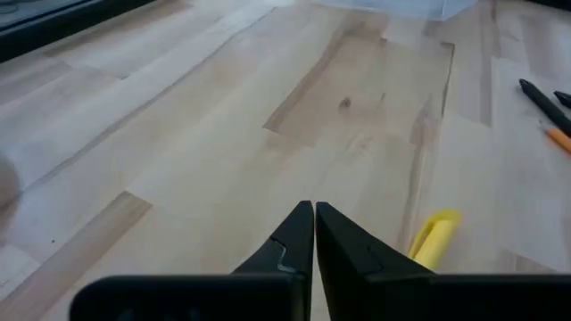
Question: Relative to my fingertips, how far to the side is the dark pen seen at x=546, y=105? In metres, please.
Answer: 0.237 metres to the right.

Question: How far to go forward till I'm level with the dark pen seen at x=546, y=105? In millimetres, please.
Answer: Close to 181 millimetres.

